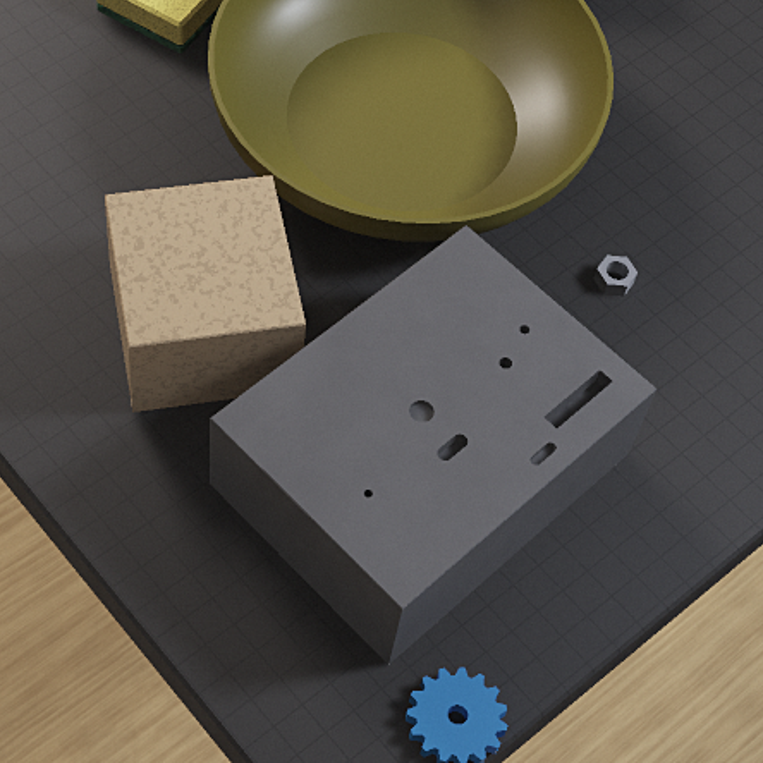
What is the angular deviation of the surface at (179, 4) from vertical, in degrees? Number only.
90
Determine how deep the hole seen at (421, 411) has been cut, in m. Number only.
0.003
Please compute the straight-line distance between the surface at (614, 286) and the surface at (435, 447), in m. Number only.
0.183
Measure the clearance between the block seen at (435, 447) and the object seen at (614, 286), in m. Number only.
0.065
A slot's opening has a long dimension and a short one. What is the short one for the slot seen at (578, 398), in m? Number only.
0.009
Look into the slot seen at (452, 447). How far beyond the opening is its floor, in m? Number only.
0.007
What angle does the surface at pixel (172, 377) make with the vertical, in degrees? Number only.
0
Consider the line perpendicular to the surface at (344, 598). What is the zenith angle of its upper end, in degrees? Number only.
90
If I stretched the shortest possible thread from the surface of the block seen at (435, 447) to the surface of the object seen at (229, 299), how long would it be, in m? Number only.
0.010
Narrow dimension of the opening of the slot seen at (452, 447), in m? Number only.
0.007
